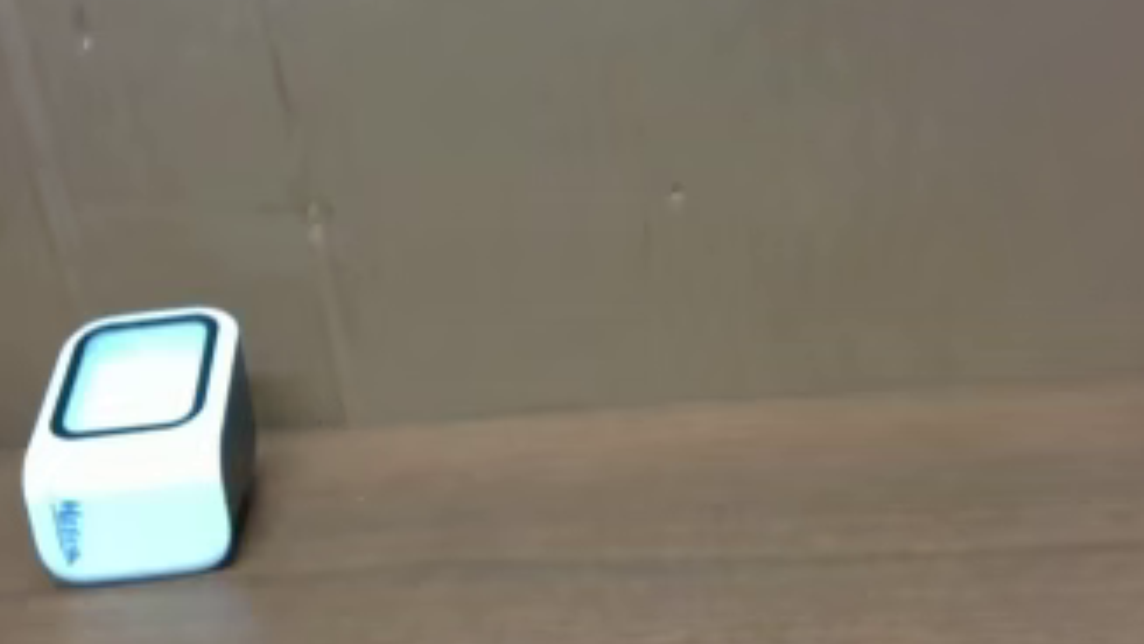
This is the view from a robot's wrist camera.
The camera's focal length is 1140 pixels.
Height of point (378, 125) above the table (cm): 16.6
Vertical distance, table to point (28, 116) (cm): 18.8
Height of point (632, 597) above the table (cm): 0.0
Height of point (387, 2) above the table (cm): 22.4
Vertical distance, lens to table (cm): 25.5
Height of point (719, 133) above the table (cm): 14.5
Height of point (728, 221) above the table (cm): 10.0
